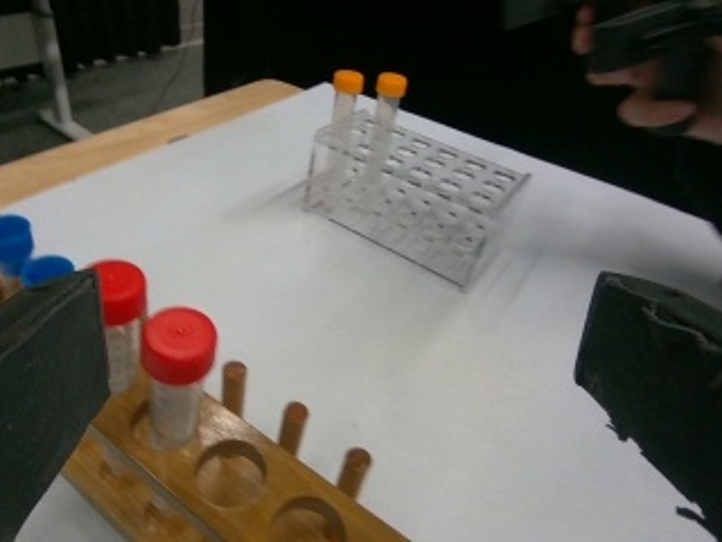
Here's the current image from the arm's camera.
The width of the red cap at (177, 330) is 0.8 inches.
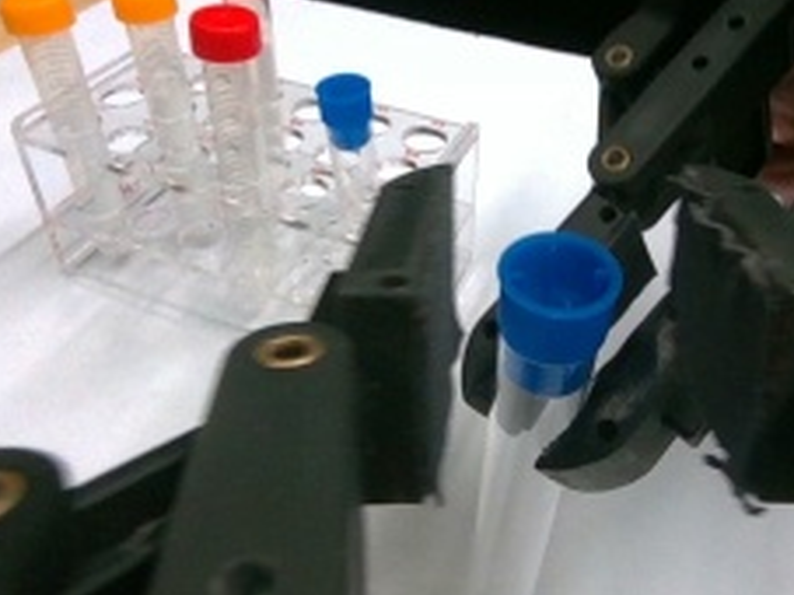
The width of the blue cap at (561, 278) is 0.6 inches.
